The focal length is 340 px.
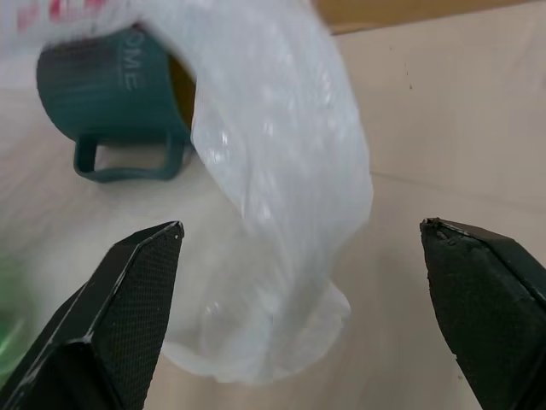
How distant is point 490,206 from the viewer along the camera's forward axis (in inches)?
6.14

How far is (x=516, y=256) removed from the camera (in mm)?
69

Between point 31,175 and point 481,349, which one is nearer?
point 481,349

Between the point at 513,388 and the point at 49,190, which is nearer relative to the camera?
the point at 513,388

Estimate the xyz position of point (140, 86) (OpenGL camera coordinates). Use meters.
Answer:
(-0.074, 0.068, -0.193)

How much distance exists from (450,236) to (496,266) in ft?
0.057

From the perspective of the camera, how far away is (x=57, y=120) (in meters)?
0.218

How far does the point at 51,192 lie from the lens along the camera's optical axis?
23.6 centimetres

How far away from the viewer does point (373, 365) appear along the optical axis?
0.366 feet

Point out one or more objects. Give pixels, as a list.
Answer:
- bag [281, 179]
- teal mug [111, 93]

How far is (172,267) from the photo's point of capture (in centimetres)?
9.6

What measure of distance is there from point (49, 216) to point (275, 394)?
7.51 inches

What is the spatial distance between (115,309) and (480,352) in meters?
0.075

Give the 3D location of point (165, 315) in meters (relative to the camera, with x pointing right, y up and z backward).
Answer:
(-0.026, -0.028, -0.085)

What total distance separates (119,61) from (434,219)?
184mm

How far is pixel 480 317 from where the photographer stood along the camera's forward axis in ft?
0.234

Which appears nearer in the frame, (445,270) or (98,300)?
(98,300)

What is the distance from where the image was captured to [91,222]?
0.211 meters
